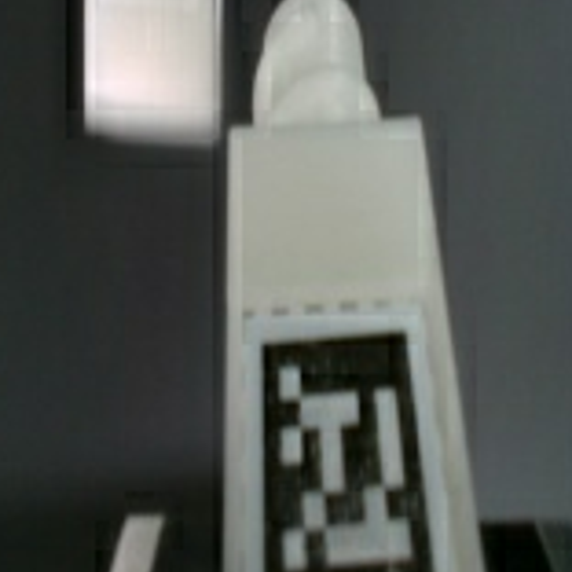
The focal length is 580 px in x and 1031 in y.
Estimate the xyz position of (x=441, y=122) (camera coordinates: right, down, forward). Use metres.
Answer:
(0.048, -0.028, 0.177)

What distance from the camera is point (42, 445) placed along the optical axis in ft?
0.57

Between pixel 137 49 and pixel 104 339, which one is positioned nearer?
pixel 137 49

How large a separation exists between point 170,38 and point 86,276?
53mm

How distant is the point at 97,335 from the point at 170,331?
0.070 feet

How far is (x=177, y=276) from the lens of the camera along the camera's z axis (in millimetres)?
175

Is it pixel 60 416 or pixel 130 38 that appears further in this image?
pixel 60 416

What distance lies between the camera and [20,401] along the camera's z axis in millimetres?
174

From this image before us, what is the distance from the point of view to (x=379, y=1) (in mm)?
175

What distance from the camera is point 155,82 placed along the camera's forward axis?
0.14 m

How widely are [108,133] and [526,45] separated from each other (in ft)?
0.42

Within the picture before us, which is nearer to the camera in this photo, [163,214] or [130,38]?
[130,38]

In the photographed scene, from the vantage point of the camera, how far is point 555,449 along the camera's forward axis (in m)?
0.18

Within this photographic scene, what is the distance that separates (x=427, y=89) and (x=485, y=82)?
0.02m

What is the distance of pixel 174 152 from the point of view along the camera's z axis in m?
0.17

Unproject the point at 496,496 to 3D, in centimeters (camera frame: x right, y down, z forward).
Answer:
(6.7, 3.7, 18.2)

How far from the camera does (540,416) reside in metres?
0.18

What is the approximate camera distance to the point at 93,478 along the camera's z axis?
0.578 feet

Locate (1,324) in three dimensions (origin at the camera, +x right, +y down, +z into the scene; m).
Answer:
(-0.083, 0.006, 0.173)

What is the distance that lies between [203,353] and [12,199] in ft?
0.20

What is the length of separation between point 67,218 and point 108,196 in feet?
0.04
